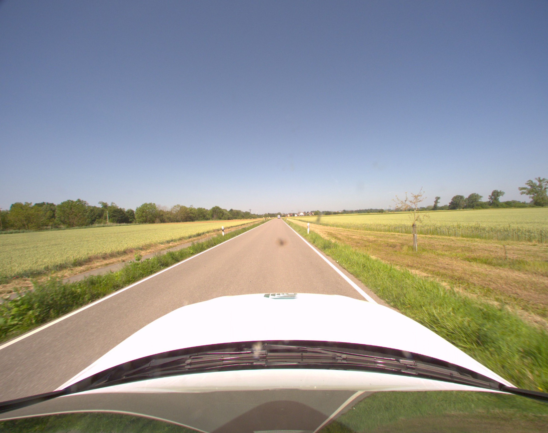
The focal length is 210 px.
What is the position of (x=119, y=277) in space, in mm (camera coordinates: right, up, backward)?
(-4235, -1644, -5473)

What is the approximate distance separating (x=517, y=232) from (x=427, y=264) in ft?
34.6

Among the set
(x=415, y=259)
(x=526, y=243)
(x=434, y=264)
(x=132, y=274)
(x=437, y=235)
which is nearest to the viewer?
(x=132, y=274)

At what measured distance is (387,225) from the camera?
22445 millimetres

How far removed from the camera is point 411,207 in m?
11.4

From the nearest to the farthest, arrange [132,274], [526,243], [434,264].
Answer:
[132,274] → [434,264] → [526,243]

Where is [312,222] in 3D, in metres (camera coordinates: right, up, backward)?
(8.60, -1.90, -51.04)

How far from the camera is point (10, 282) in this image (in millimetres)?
7202

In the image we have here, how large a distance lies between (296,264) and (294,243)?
525 cm

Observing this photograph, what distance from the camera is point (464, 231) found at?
15616 millimetres

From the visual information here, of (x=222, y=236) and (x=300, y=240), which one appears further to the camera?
(x=222, y=236)

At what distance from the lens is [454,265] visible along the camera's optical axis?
7.61 metres

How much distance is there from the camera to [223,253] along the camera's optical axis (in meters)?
9.31

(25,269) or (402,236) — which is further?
(402,236)

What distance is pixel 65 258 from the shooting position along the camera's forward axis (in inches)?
398

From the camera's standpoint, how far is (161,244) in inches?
646

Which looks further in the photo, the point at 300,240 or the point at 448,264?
the point at 300,240

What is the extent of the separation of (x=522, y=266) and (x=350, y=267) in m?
6.36

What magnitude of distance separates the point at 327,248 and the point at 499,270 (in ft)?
18.5

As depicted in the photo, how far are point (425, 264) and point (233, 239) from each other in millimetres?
12519

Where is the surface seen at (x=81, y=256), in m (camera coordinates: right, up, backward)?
(-9.92, -2.07, -10.38)

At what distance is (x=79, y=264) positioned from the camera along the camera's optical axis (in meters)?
9.67

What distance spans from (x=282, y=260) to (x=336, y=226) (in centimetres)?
2758
